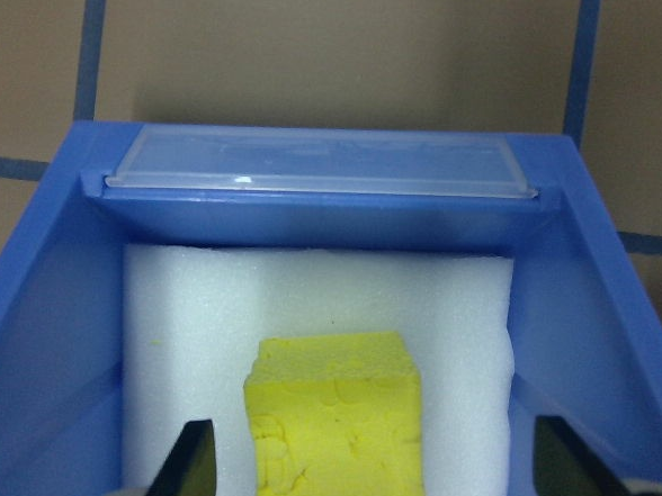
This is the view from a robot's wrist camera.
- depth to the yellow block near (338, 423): 16.8 cm.
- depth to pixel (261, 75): 25.3 cm.
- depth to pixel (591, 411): 16.9 cm.
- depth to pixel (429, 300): 22.7 cm.
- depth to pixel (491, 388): 23.0 cm.
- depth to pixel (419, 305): 22.7 cm.
